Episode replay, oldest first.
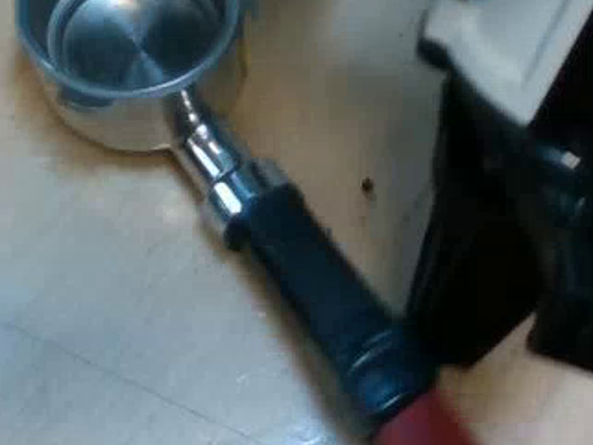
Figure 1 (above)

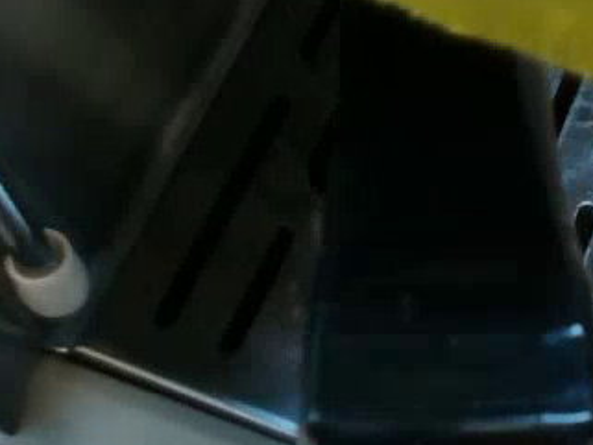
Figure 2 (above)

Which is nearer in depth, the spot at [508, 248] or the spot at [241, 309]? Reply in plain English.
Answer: Between the spot at [241, 309] and the spot at [508, 248], the nearer to the camera turns out to be the spot at [508, 248].
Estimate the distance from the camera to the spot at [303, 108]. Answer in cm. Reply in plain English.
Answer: The distance between the lens and the spot at [303, 108] is 27.7 cm.
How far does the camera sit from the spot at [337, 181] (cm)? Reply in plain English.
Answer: From where the picture was taken, the spot at [337, 181] is about 10.6 cm away.
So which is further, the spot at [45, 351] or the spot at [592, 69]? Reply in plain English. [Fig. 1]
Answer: Of the spot at [45, 351] and the spot at [592, 69], the more remote from the camera is the spot at [45, 351].
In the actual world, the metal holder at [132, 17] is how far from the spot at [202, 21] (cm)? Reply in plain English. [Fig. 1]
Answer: The distance of the metal holder at [132, 17] from the spot at [202, 21] is about 2.1 cm.
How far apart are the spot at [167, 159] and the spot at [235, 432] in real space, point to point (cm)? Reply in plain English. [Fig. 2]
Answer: A string stretched from the spot at [167, 159] to the spot at [235, 432] would measure 7.0 cm.
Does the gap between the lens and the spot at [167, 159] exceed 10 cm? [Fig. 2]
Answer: Yep
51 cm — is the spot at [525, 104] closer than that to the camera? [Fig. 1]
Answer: Yep
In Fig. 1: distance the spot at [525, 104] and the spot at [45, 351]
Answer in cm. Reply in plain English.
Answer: A straight line from the spot at [525, 104] to the spot at [45, 351] would be 16.3 cm long.
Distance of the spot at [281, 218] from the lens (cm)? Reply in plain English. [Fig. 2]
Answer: The depth of the spot at [281, 218] is 26.2 cm.
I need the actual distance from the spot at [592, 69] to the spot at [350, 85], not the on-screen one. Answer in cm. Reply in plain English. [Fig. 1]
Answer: The vector from the spot at [592, 69] to the spot at [350, 85] has a length of 14.8 cm.
